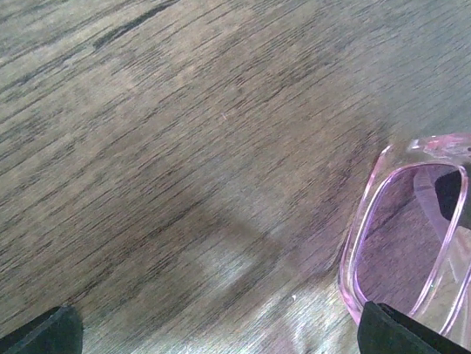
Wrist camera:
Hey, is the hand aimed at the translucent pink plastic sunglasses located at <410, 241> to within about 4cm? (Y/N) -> N
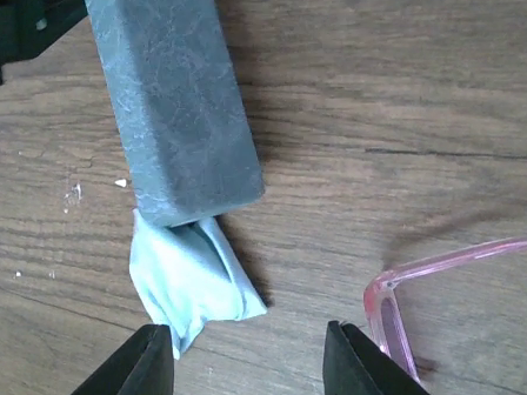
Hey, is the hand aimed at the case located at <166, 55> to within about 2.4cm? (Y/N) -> N
